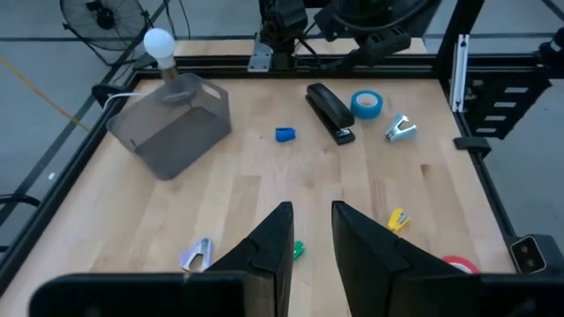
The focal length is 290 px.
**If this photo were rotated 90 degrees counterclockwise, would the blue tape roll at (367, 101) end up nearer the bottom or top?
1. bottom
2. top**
2

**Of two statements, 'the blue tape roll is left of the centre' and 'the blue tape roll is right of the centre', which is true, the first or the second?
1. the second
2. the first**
1

